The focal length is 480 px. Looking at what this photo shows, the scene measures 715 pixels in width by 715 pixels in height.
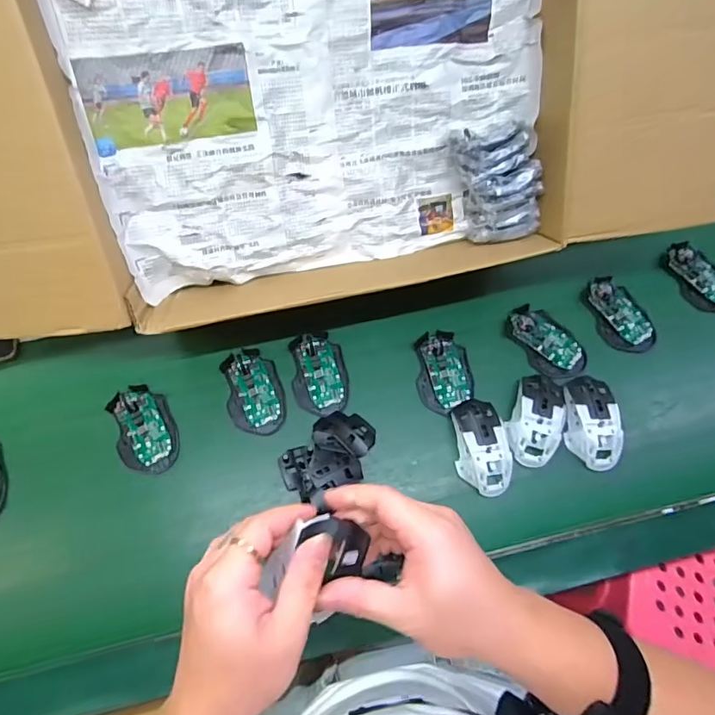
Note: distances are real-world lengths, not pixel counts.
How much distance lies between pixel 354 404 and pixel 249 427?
139mm

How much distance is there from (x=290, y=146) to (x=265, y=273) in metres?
0.156

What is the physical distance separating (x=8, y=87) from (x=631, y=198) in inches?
25.12

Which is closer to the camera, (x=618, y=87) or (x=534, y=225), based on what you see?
(x=618, y=87)

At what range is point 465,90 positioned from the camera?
55.8 cm

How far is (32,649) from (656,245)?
3.168ft

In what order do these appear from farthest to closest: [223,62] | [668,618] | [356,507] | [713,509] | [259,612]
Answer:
[668,618], [713,509], [223,62], [356,507], [259,612]

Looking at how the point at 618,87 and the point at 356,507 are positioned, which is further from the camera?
the point at 618,87

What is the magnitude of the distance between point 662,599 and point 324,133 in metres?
0.893

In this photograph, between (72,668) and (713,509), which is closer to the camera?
(72,668)

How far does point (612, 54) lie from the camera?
0.479 meters

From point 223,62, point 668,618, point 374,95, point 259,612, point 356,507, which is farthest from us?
point 668,618

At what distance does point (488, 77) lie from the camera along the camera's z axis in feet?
1.809

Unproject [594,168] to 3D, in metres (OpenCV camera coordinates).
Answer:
(0.256, -0.206, 0.528)

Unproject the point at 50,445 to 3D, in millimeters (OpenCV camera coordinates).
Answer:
(-394, 112, 600)

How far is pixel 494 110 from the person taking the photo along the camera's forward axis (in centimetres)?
56.9

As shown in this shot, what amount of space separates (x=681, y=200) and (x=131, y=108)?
609 mm

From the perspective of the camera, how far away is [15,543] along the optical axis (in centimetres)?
55.8

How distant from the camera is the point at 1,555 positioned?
1.811ft

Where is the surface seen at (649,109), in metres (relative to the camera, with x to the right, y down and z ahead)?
(0.303, -0.259, 0.509)

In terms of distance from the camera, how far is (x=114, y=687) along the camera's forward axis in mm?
559

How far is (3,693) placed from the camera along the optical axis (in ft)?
1.721

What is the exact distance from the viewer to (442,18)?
20.22 inches
